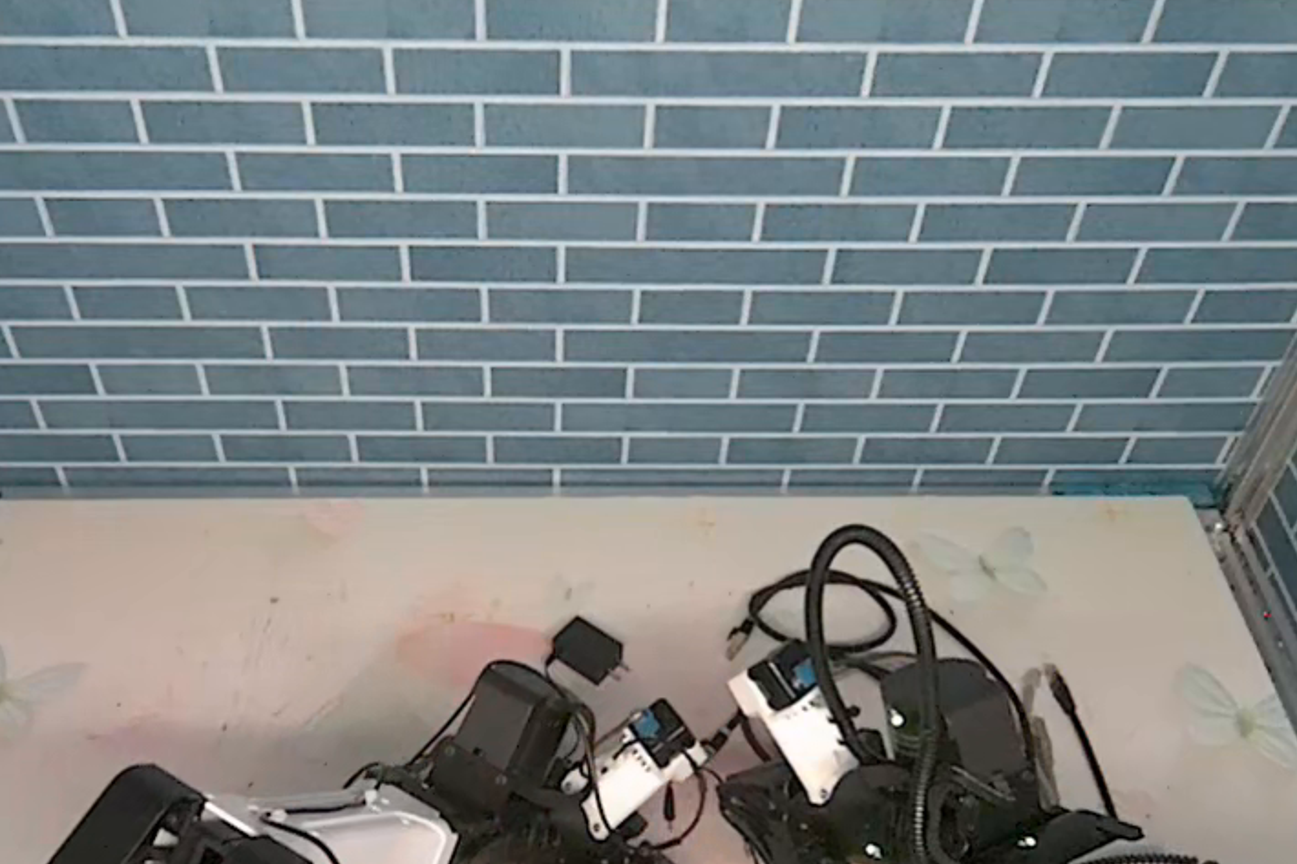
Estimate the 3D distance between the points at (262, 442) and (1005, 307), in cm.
66.2
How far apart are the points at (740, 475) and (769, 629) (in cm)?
20.9
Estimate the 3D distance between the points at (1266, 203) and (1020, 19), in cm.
27.7
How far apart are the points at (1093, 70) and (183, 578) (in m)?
0.83
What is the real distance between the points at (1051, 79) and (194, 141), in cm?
63.2
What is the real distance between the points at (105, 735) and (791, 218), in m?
0.68
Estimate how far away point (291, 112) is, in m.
0.98
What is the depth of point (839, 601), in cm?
115.7
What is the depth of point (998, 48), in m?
0.95
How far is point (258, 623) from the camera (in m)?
1.15
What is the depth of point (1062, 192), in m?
1.04
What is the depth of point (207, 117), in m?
0.99
